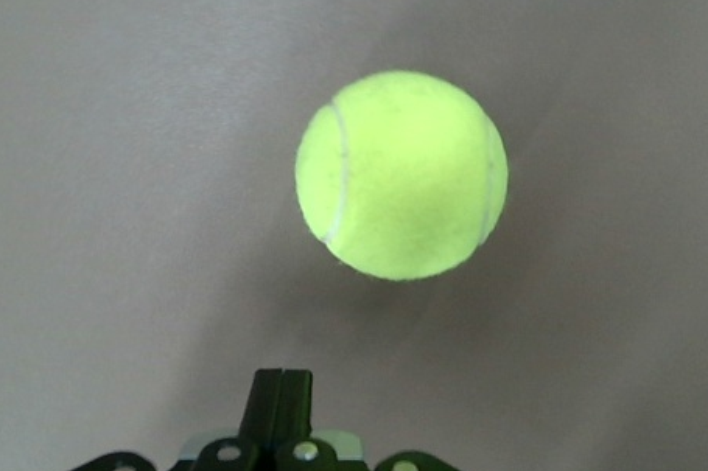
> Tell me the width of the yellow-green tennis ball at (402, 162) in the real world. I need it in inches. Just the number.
2.2
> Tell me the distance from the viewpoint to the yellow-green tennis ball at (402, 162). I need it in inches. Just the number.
6.1
